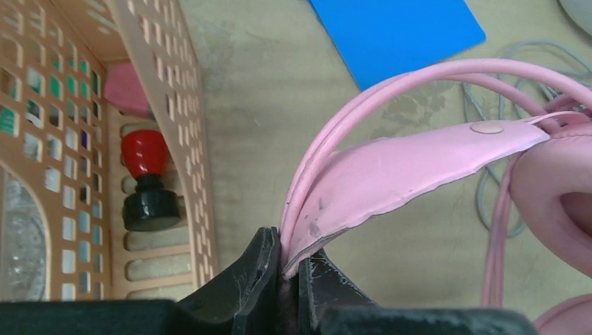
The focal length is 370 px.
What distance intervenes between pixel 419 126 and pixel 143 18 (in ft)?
0.869

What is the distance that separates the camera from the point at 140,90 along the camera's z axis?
0.310 meters

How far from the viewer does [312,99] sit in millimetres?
350

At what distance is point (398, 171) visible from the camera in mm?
121

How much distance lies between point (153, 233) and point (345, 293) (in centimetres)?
25.6

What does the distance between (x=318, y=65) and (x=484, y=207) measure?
0.209 m

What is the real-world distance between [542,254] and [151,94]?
35.2 centimetres

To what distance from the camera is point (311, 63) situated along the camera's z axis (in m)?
0.360

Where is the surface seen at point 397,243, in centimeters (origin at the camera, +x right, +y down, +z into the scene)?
(9.0, 6.7, 31.7)

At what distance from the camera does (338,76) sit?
14.12 inches

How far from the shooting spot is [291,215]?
4.85 inches

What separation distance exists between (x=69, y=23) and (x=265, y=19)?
17.2cm

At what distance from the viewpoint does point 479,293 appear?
12.18 inches

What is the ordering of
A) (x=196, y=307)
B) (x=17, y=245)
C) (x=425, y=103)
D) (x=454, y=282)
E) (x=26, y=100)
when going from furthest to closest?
1. (x=425, y=103)
2. (x=454, y=282)
3. (x=17, y=245)
4. (x=26, y=100)
5. (x=196, y=307)

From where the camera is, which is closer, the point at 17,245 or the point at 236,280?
the point at 236,280

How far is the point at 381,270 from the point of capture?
0.310m

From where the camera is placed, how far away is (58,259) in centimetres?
21.8

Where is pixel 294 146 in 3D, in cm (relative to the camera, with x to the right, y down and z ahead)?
(-0.1, -1.9, 33.5)

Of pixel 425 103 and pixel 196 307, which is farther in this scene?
pixel 425 103

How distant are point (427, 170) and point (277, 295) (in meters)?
0.062

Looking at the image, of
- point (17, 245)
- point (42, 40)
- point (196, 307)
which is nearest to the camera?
point (196, 307)

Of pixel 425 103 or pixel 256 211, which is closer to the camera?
pixel 256 211

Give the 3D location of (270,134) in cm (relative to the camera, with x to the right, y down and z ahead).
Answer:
(-2.3, -3.0, 33.7)
